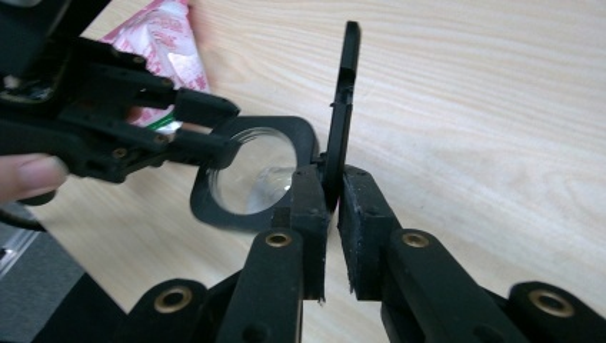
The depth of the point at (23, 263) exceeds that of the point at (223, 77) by 29.8 inches.
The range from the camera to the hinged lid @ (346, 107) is 3.8 inches.
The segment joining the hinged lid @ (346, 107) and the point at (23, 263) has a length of 57.3 inches.
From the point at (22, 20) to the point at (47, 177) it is 2.6 inches.
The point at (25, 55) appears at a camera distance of 5.2 inches.
